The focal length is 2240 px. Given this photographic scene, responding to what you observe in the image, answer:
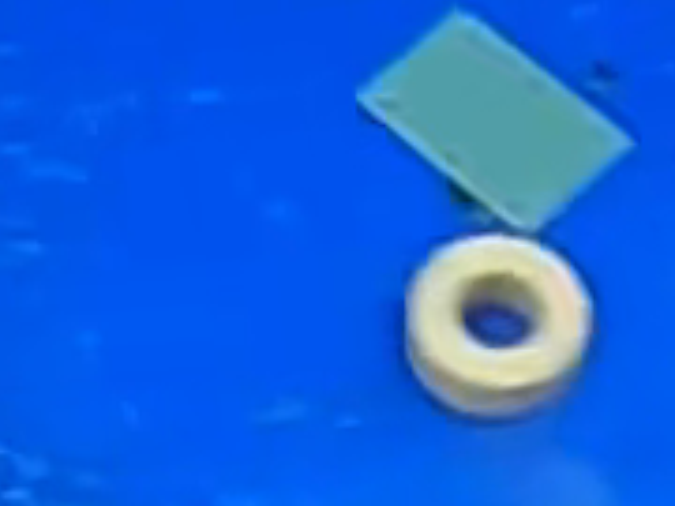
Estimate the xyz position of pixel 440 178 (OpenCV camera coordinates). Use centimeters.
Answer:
(1.8, -1.3, 38.3)

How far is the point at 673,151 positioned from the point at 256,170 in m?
0.072

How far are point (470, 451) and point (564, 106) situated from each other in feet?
0.220

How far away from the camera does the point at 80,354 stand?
365mm

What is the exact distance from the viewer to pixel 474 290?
0.361 meters

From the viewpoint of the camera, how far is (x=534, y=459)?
0.358 metres

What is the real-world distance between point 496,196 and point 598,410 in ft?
0.138

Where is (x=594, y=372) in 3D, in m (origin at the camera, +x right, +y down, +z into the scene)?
(0.042, 0.020, 0.365)

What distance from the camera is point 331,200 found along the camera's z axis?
381 millimetres

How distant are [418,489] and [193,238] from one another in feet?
0.192

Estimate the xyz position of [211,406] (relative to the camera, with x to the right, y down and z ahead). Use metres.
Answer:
(-0.020, 0.025, 0.362)

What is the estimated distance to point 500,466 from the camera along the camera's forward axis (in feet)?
1.174

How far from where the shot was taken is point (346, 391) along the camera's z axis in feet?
1.191

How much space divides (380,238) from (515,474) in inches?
1.89

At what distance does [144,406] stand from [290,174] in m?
0.050

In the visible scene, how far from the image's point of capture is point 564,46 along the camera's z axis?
0.397 metres

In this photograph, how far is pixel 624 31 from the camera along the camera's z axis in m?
0.400

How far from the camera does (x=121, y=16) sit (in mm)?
400
